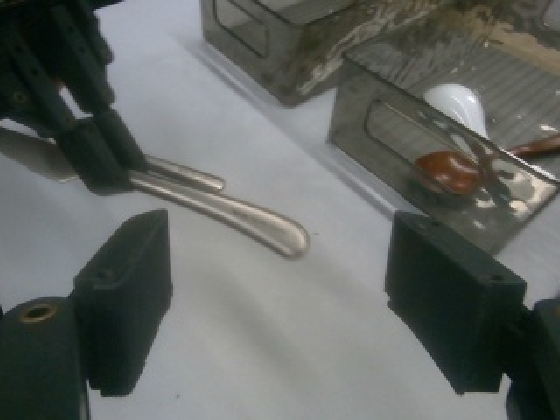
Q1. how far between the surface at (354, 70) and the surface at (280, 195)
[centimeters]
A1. It comes to 9.8 cm.

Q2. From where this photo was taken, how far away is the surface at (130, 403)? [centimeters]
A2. About 19.2 cm.

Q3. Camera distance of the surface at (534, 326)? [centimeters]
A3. It's 6.8 cm away.

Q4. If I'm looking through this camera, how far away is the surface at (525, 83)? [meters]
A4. The depth is 0.381 m.

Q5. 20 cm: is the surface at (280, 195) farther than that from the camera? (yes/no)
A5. yes

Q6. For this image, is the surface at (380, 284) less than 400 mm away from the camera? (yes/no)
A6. yes

